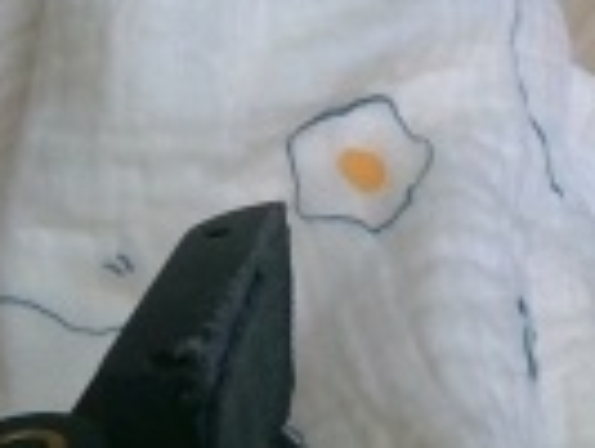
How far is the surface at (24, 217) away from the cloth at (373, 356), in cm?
5.6 cm.
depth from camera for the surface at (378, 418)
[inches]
5.5 in.
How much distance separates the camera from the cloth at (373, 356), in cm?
14.8 cm.
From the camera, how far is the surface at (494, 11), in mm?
190 mm.
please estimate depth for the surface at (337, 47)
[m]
0.175 m.
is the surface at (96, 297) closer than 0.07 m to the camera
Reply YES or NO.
NO.
